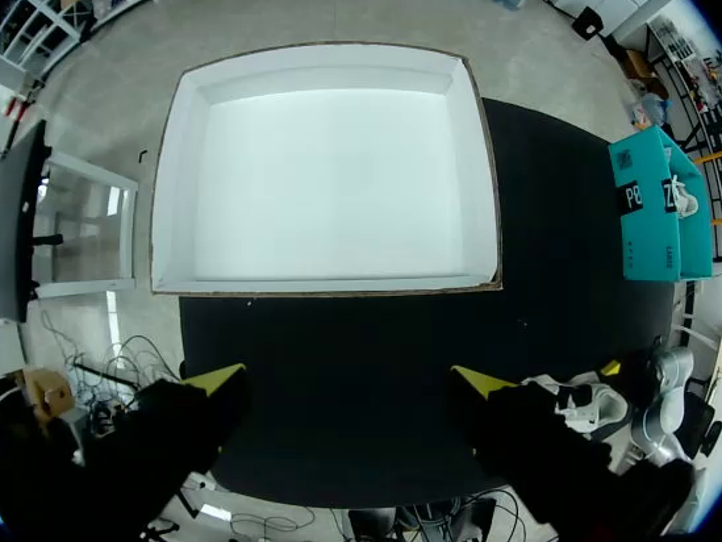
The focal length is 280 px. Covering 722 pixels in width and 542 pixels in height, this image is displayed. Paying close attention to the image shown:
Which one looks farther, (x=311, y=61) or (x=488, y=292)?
(x=488, y=292)

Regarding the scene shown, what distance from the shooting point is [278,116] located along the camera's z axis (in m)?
0.339

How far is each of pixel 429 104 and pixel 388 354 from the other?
363mm

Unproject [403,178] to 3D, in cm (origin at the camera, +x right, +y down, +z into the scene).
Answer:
(5.7, -12.3, 35.1)

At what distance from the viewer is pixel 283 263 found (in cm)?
34.6

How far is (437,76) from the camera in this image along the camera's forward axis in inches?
12.14

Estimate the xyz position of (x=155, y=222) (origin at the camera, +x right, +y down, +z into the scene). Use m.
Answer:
(-0.225, -0.054, 0.241)

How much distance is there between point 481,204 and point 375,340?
215 mm

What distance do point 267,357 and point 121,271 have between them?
1.300 m

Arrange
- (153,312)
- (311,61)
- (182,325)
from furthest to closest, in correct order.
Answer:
(153,312)
(182,325)
(311,61)

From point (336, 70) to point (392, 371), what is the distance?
16.26 inches

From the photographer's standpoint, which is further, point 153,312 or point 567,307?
point 153,312

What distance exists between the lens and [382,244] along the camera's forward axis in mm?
352

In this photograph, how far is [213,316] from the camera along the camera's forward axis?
1.131ft

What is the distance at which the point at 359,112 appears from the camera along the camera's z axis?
13.58 inches

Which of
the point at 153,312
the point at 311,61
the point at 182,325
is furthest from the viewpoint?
the point at 153,312

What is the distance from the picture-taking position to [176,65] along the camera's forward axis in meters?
1.064

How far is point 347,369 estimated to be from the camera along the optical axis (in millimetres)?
355

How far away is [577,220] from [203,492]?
2.115m

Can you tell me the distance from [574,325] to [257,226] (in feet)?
1.748

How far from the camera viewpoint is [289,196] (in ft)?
1.130

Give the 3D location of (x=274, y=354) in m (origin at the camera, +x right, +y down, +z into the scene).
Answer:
(-0.116, 0.113, 0.350)
